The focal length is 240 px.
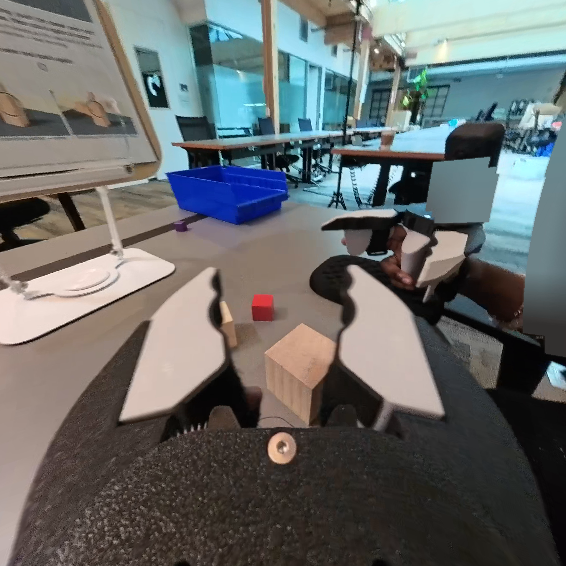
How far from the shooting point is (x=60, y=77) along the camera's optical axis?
28.6cm

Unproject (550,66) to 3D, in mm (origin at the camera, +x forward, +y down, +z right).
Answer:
(4547, -4140, 5117)

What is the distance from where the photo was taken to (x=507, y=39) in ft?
14.781

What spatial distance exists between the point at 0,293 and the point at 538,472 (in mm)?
640

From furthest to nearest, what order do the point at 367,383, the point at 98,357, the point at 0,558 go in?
1. the point at 98,357
2. the point at 0,558
3. the point at 367,383

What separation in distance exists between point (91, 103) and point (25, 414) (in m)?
0.367

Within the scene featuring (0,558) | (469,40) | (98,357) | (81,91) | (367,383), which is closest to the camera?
(367,383)

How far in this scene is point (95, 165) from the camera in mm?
318

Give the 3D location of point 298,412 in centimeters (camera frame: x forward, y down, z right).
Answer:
(20.2, 11.1, 1.3)

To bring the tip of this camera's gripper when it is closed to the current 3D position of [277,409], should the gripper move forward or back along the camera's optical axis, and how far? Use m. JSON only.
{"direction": "forward", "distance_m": 0.065}

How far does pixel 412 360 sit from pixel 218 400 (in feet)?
0.198

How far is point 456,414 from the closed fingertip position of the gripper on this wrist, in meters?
0.104

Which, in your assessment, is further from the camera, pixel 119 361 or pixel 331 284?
pixel 331 284

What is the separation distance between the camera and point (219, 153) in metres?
2.460

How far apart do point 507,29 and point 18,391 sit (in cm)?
772.1

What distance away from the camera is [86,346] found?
0.273 meters

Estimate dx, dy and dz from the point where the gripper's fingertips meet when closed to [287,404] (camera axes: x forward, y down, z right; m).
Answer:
(0.065, 0.115, 0.004)

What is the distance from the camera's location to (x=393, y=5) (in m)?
4.952

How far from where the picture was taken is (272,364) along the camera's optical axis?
0.198 meters

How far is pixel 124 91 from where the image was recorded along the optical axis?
34.1 centimetres

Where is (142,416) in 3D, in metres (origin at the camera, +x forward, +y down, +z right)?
(0.060, 0.034, -0.035)

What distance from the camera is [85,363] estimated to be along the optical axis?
25.2 cm

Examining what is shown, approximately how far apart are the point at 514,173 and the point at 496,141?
6.324 meters

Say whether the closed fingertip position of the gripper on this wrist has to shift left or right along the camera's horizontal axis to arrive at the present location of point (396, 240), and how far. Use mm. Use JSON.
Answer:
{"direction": "right", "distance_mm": 144}

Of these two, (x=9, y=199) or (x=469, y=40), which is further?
(x=469, y=40)

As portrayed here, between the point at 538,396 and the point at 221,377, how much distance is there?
143.9 centimetres

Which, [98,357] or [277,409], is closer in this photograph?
[277,409]
